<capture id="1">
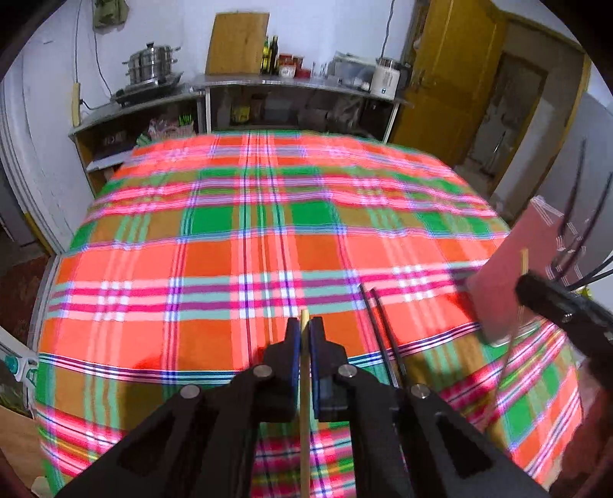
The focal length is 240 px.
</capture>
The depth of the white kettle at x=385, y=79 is thirty-five inches.
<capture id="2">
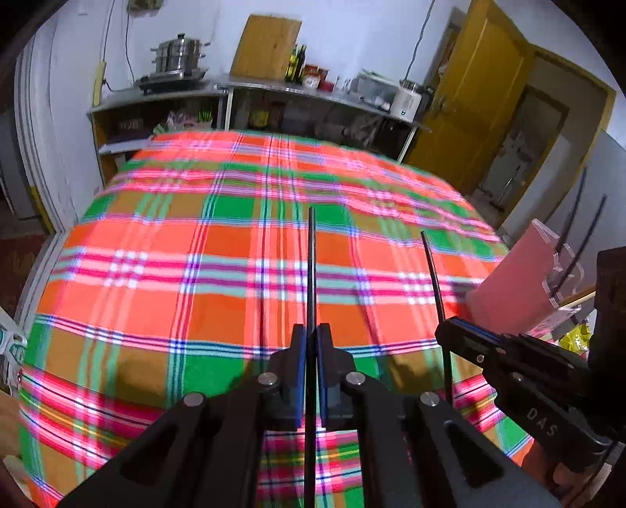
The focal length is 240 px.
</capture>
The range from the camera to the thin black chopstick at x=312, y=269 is six inches.
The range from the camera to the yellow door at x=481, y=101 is forty inches.
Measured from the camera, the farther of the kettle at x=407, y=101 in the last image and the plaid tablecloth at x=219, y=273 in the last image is the kettle.
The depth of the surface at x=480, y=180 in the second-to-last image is ninety-five inches.
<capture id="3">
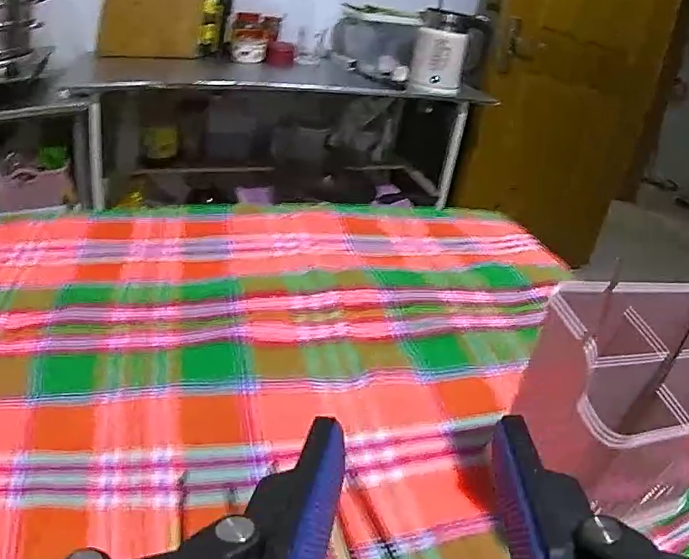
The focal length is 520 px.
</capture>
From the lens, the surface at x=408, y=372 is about sixteen inches away.
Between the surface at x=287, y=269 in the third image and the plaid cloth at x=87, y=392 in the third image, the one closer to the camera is the plaid cloth at x=87, y=392 in the third image.
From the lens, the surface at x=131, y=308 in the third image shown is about sixteen inches away.
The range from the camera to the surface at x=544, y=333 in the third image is eleven inches.
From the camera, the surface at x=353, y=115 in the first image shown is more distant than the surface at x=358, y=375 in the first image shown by forty-nine inches.
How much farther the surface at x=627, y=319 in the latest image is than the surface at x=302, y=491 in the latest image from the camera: eight inches.
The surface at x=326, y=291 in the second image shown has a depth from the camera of nine inches.
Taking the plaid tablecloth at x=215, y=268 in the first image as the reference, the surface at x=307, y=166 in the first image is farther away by five inches.
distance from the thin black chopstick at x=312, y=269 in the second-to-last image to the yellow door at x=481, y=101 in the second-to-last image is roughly seventy-two inches
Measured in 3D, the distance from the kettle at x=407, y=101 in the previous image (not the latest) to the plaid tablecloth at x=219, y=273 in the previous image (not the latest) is fifty-two inches.
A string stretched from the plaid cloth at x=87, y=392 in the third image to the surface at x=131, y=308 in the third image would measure four inches.
